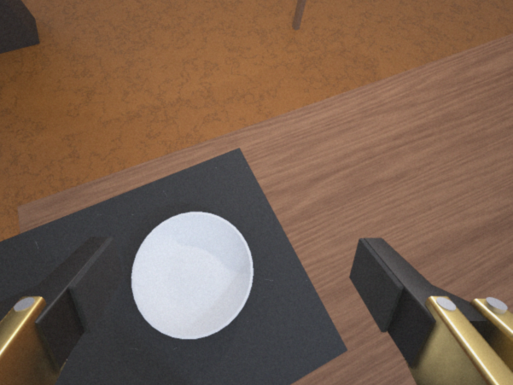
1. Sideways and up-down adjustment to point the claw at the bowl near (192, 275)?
Just 6.3 cm to the left and 16.9 cm down.
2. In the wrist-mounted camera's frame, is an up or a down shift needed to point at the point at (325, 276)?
Shift down.
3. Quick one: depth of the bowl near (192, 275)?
Depth: 33.6 cm.
